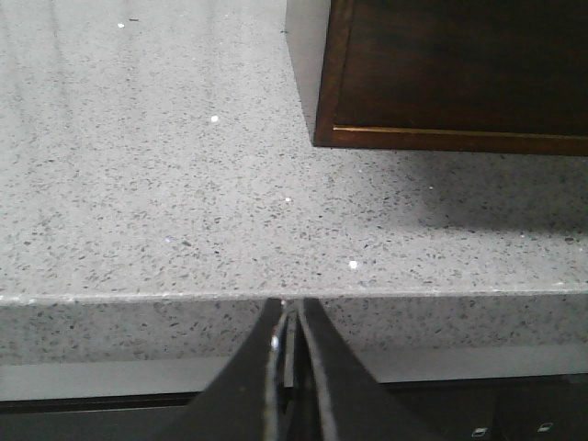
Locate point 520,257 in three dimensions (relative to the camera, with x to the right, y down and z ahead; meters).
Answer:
(0.108, 0.027, 0.219)

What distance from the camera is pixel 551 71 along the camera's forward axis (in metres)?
0.277

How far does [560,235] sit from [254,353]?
211mm

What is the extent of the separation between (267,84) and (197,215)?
0.592ft

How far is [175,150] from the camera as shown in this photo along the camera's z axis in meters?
0.273

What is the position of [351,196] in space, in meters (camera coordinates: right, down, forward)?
(0.031, -0.003, 0.249)

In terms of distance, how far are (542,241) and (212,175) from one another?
0.176m

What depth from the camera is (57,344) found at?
0.613ft

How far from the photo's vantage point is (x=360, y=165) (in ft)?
0.906

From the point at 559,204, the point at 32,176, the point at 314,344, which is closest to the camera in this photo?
the point at 314,344

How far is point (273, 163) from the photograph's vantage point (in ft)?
0.885

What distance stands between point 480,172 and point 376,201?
0.265 feet

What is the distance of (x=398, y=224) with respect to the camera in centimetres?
23.2

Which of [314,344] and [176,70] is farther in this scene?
[176,70]

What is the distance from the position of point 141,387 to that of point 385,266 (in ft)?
0.405

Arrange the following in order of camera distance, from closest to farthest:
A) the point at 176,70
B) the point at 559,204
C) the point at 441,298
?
the point at 441,298 → the point at 559,204 → the point at 176,70

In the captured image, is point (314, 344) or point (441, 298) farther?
point (441, 298)

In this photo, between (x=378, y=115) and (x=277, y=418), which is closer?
(x=277, y=418)

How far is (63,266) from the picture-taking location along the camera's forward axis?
0.190 m

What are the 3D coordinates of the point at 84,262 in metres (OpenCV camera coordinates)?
(-0.088, 0.025, 0.193)

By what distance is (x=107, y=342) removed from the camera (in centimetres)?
18.9

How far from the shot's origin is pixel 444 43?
10.22 inches

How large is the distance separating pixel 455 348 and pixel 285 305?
0.143m
